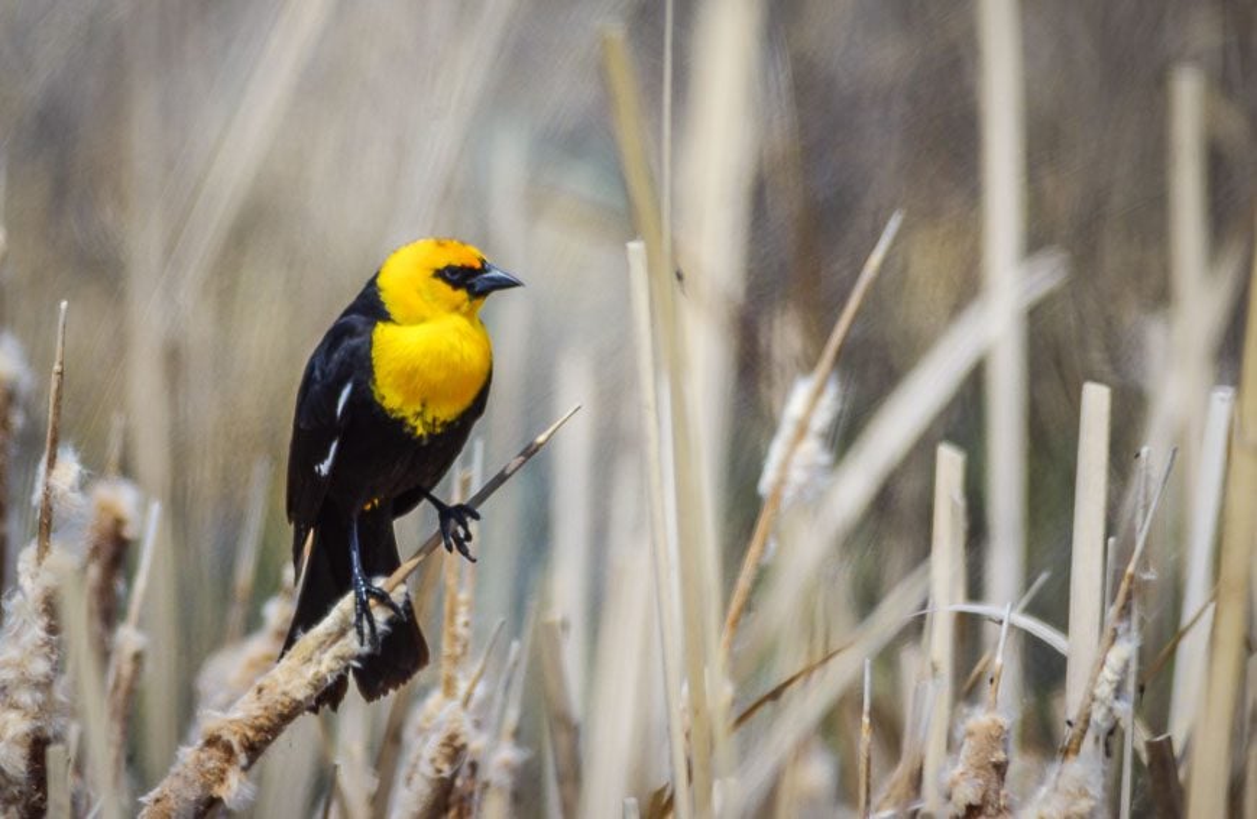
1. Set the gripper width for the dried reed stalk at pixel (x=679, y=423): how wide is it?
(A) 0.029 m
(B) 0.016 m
(B) 0.016 m
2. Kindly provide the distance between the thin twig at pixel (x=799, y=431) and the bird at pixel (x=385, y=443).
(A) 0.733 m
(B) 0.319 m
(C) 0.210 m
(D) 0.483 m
(C) 0.210 m
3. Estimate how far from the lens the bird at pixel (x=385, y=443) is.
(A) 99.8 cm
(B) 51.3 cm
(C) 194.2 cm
(A) 99.8 cm
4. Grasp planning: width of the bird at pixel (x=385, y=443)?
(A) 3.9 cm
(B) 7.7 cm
(B) 7.7 cm
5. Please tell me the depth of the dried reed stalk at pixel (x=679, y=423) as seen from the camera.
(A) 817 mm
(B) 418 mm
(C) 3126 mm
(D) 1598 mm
(A) 817 mm
